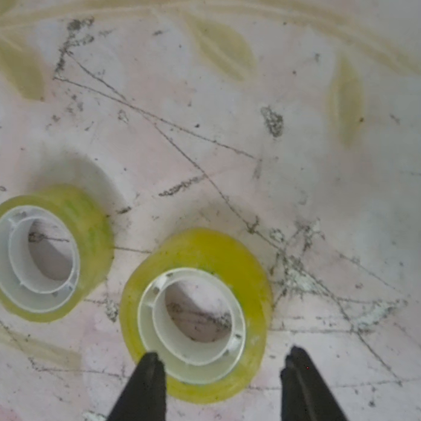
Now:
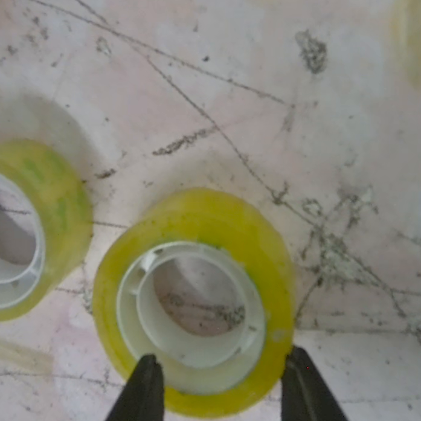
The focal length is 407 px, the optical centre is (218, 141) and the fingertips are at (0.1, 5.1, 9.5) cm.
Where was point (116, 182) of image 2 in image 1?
[131, 216]
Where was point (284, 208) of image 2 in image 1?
[256, 236]
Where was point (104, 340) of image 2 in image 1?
[127, 343]
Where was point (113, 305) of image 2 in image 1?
[135, 315]
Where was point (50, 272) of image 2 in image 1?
[82, 286]
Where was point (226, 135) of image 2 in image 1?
[213, 181]
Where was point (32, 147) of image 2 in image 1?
[70, 190]
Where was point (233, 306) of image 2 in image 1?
[220, 313]
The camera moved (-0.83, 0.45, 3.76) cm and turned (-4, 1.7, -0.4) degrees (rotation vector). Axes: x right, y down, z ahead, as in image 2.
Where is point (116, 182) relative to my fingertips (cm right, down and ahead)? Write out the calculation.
Match in image 1: (131, 216)
Lens distortion: small
With the camera's turn undone = (131, 216) rotated by (4, -1.7, 0.4) degrees = (119, 187)
Disparity in y = 187 - 182 = 5 px, too small to triangulate
Estimated depth ≈ 11.3 cm
Right of the camera = (x - centre x) * depth / focal length = (116 - 218) * 11.3 / 407 = -2.8 cm
Down from the camera = (y - centre y) * depth / focal length = (182 - 141) * 11.3 / 407 = 1.1 cm
From the fingertips = (right, down, depth) - fingertips = (-2.8, 1.1, 11.3) - (0.1, 5.1, 9.5) = (-2.9, -4.0, 1.8) cm
Would closing now pinch that exact spot? no
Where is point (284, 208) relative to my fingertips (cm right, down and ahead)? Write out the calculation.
Match in image 1: (256, 236)
Lens distortion: small
With the camera's turn undone = (256, 236) rotated by (4, -1.7, 0.4) degrees = (243, 207)
Disparity in x = 243 - 284 = -41 px
Pixels from centre = 243 - 218 = 25 px
Depth = (focal length * move right - pixels from centre * move ahead) / disparity = (407 * (-0.83) - 25 * 3.76) / (-41) = (-337.81 - 94) / (-41) = -431.81 / (-41) = 10.5 cm
Right of the camera = (x - centre x) * depth / focal length = (284 - 218) * 10.5 / 407 = 1.7 cm
Down from the camera = (y - centre y) * depth / focal length = (208 - 141) * 10.5 / 407 = 1.7 cm
From the fingertips = (right, down, depth) - fingertips = (1.7, 1.7, 10.5) - (0.1, 5.1, 9.5) = (1.6, -3.4, 1.0) cm
Would closing now pinch that exact spot? no
